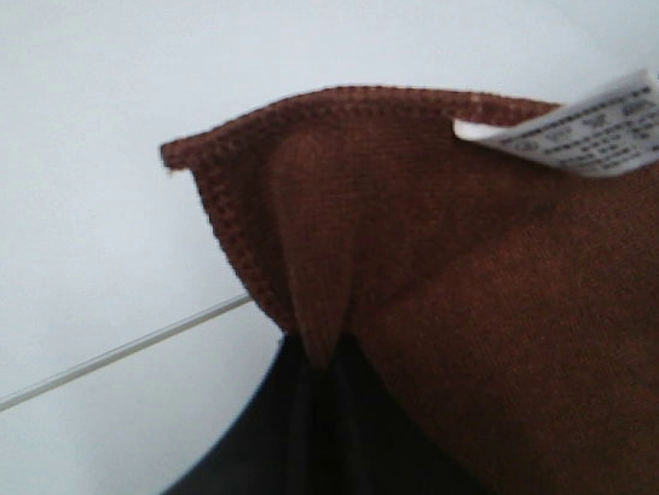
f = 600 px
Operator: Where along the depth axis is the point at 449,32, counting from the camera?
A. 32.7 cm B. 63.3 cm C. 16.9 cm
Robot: A.
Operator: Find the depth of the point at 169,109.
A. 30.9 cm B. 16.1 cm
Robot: A.
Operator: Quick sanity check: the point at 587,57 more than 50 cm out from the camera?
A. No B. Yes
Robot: A.
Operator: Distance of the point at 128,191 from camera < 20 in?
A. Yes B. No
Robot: A.
